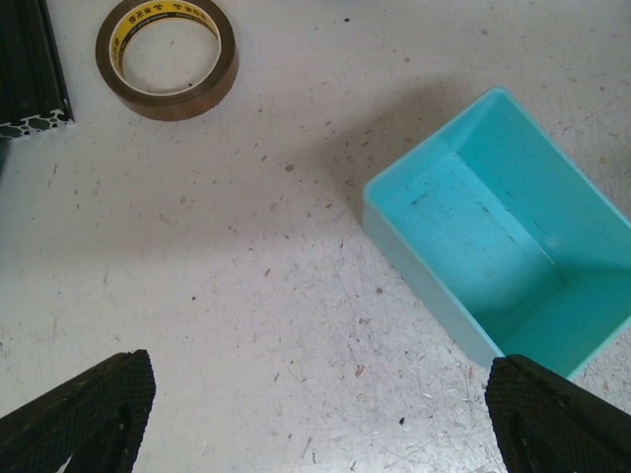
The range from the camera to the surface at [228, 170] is 28 centimetres.
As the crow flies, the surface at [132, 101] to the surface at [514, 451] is 29 centimetres.
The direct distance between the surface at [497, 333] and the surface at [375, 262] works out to 10 centimetres.
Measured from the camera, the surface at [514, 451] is 8 centimetres away.
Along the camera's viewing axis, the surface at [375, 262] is 27 centimetres out.
